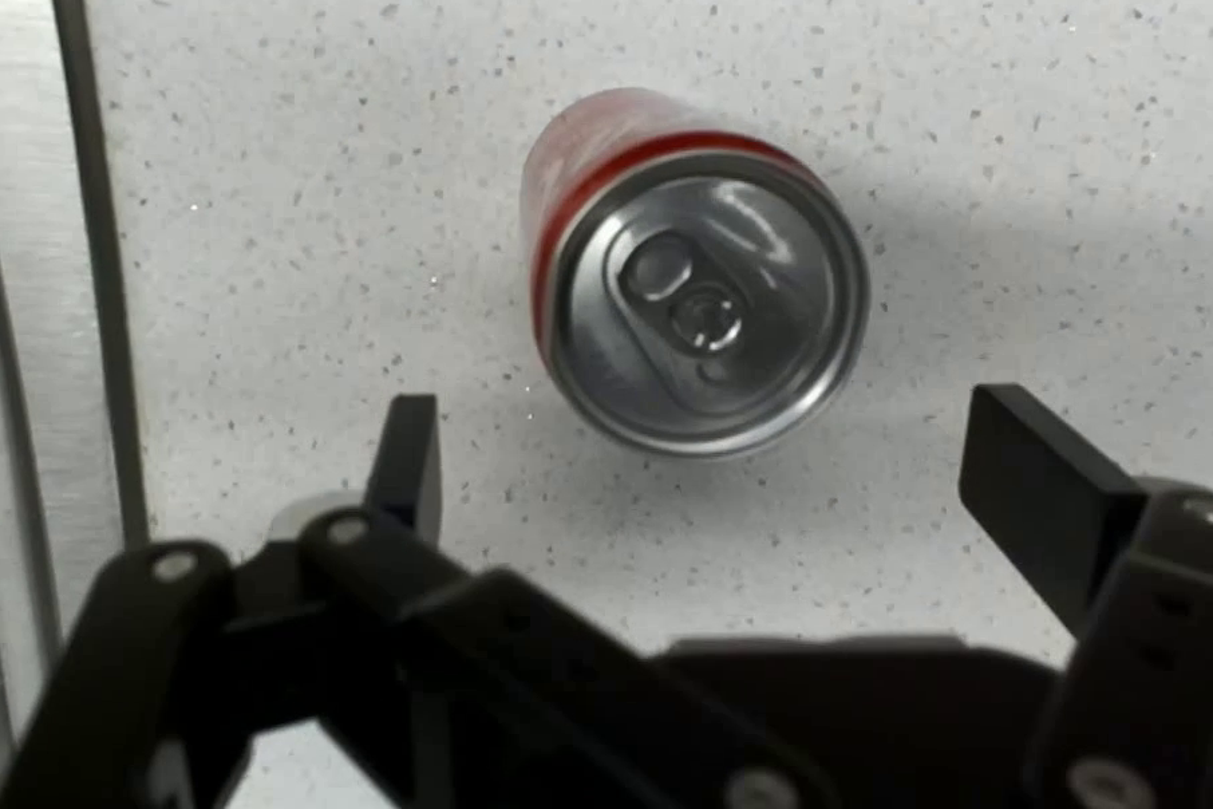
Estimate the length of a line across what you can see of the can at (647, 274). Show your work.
Actual size ≈ 5.6 cm
Edge pixels: (530, 288), (862, 250)
Apparent size = √((862 − 530)² + (288 − 250)²) = 334 px
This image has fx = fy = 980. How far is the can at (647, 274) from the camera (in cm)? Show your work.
Depth = focal length × actual size ÷ apparent size = 980 × 5.6 ÷ 334 = 16.4 cm
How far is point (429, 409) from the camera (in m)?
0.147
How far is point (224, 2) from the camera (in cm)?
25.3
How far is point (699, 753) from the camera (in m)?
0.074
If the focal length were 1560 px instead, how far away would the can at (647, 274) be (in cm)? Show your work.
Depth = focal length × actual size ÷ apparent size = 1560 × 5.6 ÷ 334 = 26.2 cm
